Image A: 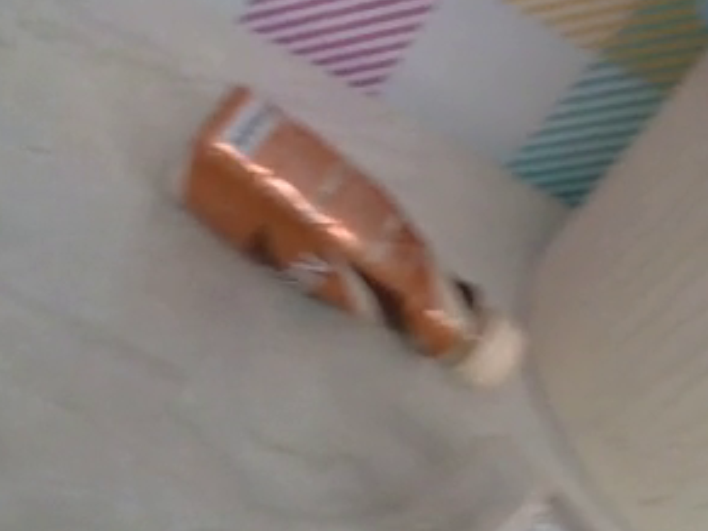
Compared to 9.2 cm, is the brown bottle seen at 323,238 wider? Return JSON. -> {"result": false}
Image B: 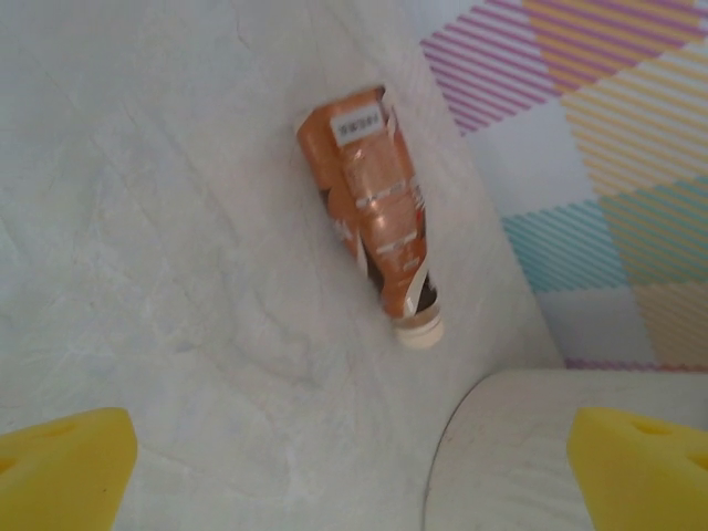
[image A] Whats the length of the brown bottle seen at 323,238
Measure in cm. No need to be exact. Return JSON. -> {"result_cm": 16}
